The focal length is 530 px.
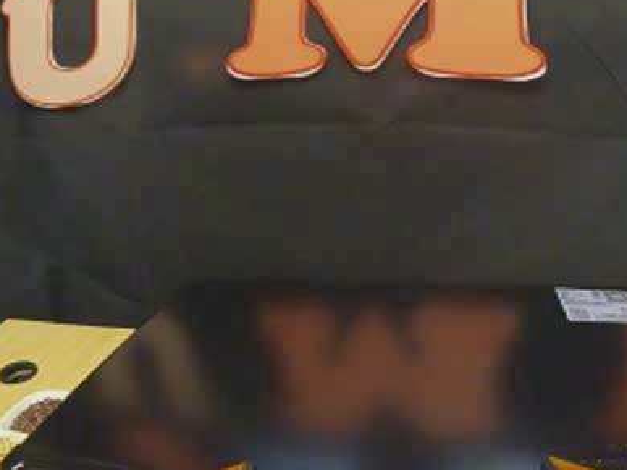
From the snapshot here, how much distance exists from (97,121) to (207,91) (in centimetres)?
20.4

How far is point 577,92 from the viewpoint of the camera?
59.7 cm

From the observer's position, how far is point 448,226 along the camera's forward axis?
0.710 metres

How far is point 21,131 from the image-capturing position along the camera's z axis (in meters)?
0.829

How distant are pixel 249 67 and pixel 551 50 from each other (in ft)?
1.304

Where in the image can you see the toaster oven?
(419, 404)

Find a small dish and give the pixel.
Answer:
(18, 433)

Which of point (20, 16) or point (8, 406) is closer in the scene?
point (8, 406)

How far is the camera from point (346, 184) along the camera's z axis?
28.57 inches

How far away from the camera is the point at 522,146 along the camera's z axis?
644mm

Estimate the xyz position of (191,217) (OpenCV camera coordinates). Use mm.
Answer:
(-189, -34, 806)

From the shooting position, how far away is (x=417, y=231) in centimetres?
72.5

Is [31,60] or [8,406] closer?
[8,406]

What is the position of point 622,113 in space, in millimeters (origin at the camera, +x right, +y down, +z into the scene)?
(391, -195, 590)

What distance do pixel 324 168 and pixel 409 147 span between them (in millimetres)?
122

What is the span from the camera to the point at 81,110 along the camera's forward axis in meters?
0.785

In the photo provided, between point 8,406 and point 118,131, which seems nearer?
point 8,406

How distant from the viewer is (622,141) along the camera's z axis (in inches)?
23.79
